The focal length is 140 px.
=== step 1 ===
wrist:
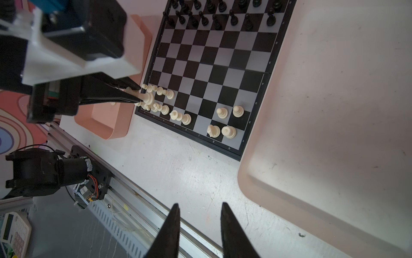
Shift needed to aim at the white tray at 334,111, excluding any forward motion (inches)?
right by 6.8 in; up by 0.9 in
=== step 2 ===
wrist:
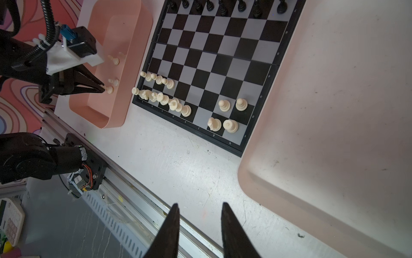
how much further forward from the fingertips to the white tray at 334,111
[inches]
4.0 in
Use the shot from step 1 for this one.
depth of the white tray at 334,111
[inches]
7.2 in
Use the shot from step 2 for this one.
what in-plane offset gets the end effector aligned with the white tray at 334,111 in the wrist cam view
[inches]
right by 6.6 in; up by 1.0 in
